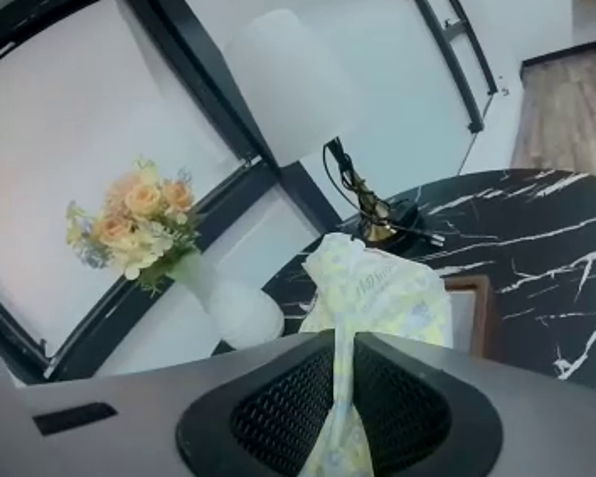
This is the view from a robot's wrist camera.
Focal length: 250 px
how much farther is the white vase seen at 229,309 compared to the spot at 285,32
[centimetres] 14 cm
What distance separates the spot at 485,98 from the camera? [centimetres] 177 cm
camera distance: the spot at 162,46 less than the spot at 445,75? yes
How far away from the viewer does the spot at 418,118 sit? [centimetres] 121 cm
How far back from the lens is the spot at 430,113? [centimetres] 128 cm
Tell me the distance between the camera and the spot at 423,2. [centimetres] 116 cm
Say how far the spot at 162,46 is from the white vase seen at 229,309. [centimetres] 74 cm
